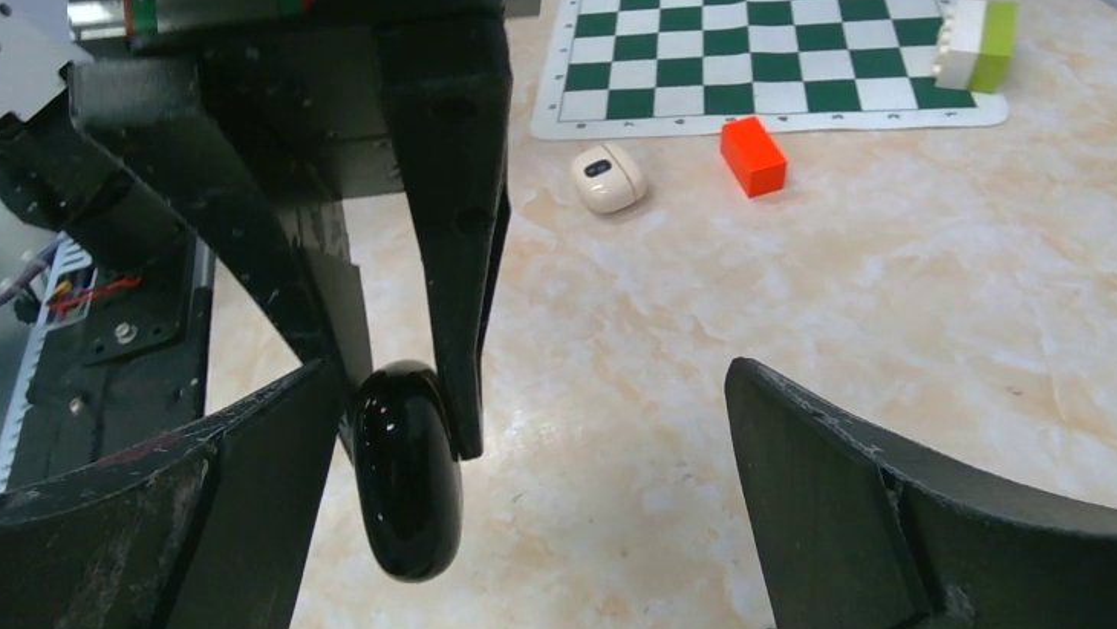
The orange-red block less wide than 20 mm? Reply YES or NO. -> NO
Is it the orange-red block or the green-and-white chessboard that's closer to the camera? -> The orange-red block
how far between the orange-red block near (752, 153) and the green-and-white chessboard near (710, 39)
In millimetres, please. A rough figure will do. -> ~169 mm
